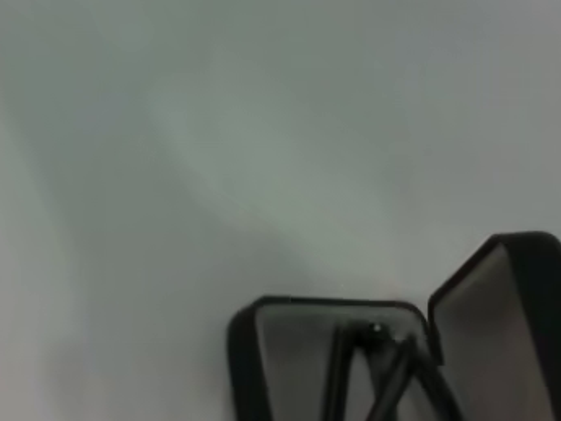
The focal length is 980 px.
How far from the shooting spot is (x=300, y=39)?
346 millimetres

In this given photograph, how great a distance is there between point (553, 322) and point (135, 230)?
0.374 feet

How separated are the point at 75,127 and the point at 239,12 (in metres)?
0.083

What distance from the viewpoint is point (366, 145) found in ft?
1.119

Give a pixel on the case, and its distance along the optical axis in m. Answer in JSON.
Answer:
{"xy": [521, 386], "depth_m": 0.246}

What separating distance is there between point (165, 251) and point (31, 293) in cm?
4.3

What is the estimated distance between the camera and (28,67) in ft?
0.927

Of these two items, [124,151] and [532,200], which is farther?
[532,200]

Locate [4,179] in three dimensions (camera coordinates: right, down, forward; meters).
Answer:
(-0.076, -0.008, 0.264)

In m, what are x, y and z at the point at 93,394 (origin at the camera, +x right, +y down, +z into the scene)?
(-0.048, 0.048, 0.255)

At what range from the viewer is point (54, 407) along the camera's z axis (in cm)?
24.8

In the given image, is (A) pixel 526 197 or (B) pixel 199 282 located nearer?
(B) pixel 199 282

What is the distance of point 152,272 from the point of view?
278mm

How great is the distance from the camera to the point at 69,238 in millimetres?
268

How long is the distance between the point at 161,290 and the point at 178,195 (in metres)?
0.031

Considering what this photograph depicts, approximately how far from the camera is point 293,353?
27.6 cm

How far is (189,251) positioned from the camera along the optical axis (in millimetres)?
287
